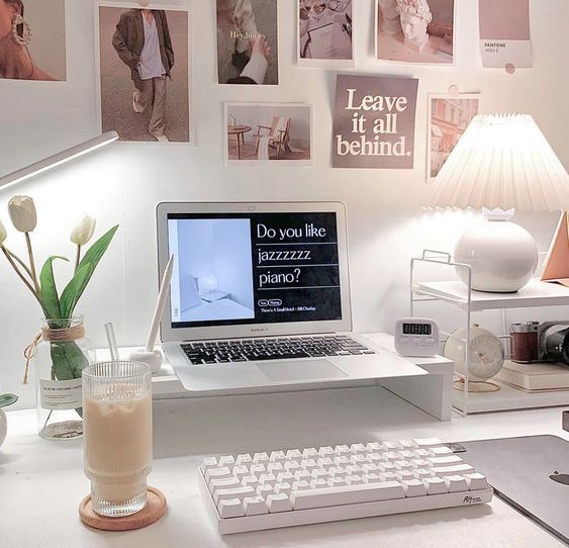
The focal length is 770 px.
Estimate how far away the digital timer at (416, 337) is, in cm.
141.2
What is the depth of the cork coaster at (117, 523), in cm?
95.6
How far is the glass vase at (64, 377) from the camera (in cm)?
127.5
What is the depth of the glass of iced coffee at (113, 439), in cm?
97.3
